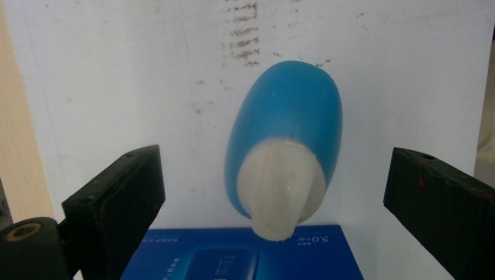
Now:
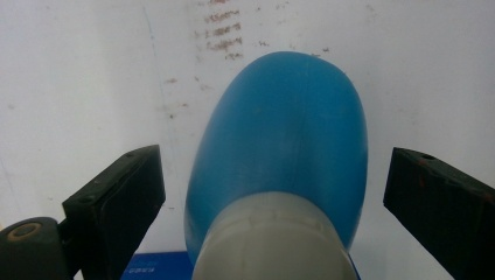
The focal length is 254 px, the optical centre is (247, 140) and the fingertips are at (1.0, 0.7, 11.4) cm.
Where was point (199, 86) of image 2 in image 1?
[222, 87]
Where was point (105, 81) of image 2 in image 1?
[146, 80]
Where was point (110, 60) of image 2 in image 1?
[151, 64]
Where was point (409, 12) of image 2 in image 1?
[397, 31]
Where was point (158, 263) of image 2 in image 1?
[180, 235]
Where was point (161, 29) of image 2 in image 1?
[194, 40]
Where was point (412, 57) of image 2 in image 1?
[400, 68]
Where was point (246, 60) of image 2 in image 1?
[262, 67]
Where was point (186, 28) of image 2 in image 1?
[214, 40]
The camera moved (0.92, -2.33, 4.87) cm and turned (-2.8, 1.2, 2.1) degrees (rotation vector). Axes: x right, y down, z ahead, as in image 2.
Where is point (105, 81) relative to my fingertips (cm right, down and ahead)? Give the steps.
Same point in image 1: (146, 80)
Lens distortion: small
With the camera's turn undone = (146, 80) rotated by (2.8, -1.2, -2.1) degrees = (136, 70)
Shift in x = 136 − 105 = 31 px
Pixels from centre = 136 − 247 = -111 px
Depth = (focal length × move right − pixels from centre × move ahead) ÷ shift = (254 × 0.92 − (-111) × 4.87) ÷ 31 = (233.68 − (-540.57)) ÷ 31 = 774.25 ÷ 31 = 25.0 cm
Right of the camera ≈ -14.1 cm
Down from the camera ≈ -5.9 cm
Offset = (right, down, depth) − fingertips = (-14.1, -5.9, 25.0) − (1.0, 0.7, 11.4) = (-15.1, -6.6, 13.6) cm
Is that point where the fingertips would close? no
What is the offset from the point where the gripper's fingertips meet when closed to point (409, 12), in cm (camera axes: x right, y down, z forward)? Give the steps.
Same point in image 1: (397, 31)
Lens distortion: small
With the camera's turn undone = (397, 31) rotated by (2.8, -1.2, -2.1) degrees = (389, 12)
Shift in x = 389 − 409 = -20 px
Pixels from centre = 389 − 247 = 142 px
Depth = (focal length × move right − pixels from centre × move ahead) ÷ shift = (254 × 0.92 − 142 × 4.87) ÷ (-20) = (233.68 − 691.54) ÷ (-20) = -457.86 ÷ (-20) = 22.9 cm
Right of the camera ≈ 14.7 cm
Down from the camera ≈ -11.7 cm
Offset = (right, down, depth) − fingertips = (14.7, -11.7, 22.9) − (1.0, 0.7, 11.4) = (13.7, -12.4, 11.5) cm
Is that point where the fingertips would close? no
